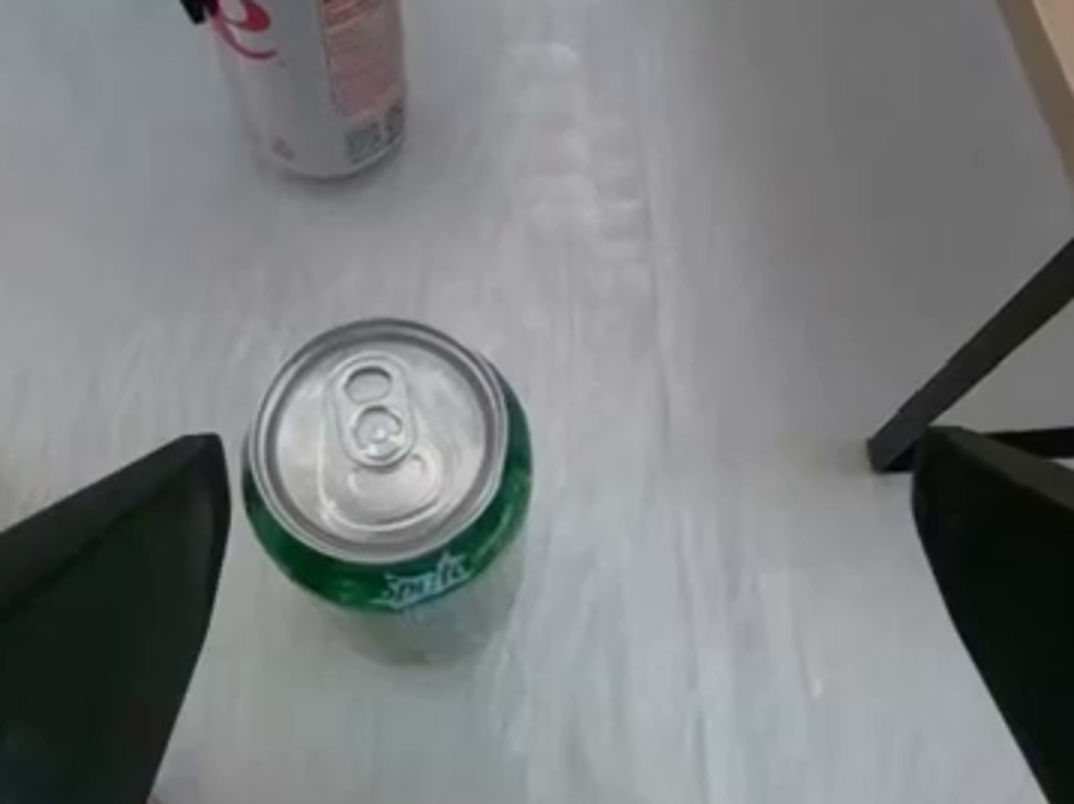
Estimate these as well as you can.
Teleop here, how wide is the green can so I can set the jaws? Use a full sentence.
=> A grasp on the green can requires a jaw opening of about 61 mm.
